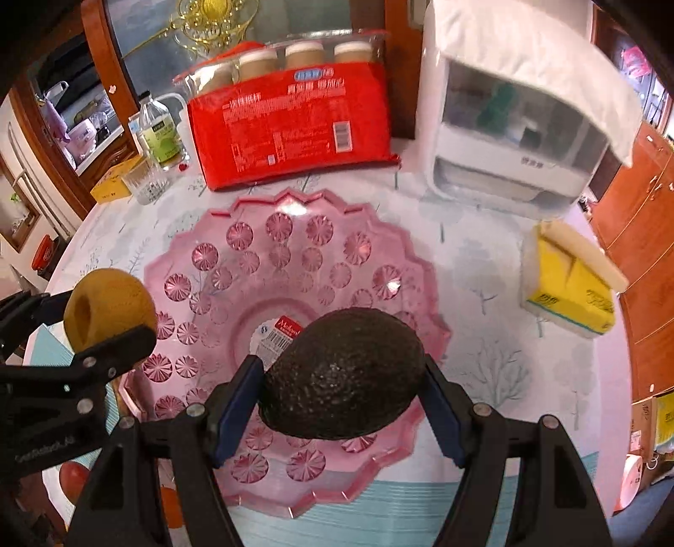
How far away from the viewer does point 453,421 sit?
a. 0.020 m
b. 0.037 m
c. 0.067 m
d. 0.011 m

c

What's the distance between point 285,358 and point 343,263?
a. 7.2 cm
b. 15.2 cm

b

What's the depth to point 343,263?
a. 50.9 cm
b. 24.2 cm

b

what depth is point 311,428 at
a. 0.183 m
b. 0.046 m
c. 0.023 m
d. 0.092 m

d

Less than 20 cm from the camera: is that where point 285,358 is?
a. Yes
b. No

a

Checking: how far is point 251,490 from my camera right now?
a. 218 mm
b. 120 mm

b

